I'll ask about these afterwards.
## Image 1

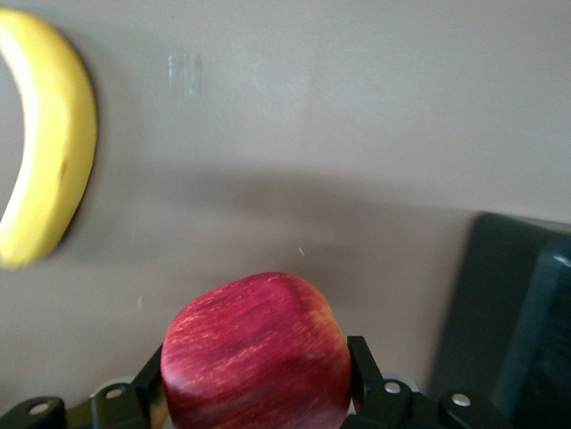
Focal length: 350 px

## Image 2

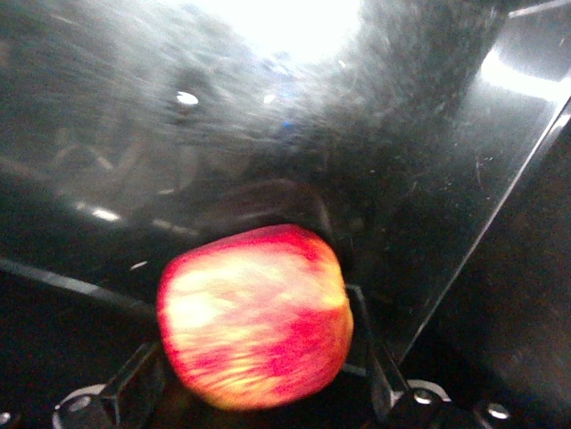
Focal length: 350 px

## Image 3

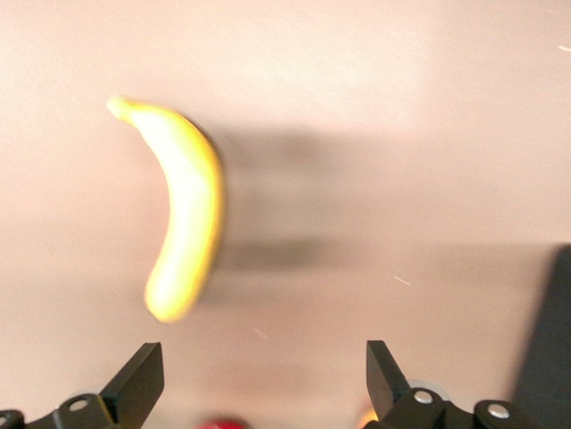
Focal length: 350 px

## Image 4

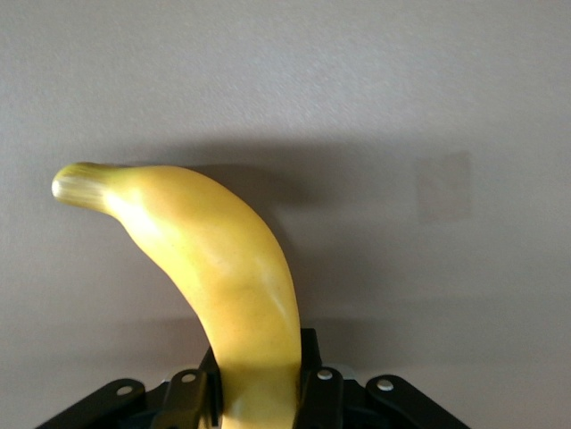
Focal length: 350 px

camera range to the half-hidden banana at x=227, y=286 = 11.6 cm
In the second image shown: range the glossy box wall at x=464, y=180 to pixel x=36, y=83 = 19.2 cm
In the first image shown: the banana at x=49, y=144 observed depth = 23.8 cm
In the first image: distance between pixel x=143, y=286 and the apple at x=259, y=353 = 21.2 cm
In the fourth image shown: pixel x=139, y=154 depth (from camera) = 14.2 cm
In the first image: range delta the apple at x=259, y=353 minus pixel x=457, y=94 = -13.2 cm
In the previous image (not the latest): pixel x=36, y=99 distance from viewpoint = 28.0 cm
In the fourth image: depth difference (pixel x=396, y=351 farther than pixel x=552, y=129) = 2.3 cm
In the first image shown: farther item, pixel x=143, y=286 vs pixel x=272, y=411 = pixel x=143, y=286
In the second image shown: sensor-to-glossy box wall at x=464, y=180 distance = 15.6 cm
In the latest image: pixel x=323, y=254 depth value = 15.2 cm
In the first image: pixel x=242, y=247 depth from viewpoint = 28.7 cm
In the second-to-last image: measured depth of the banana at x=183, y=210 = 27.0 cm
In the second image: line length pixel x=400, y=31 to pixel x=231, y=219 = 10.8 cm
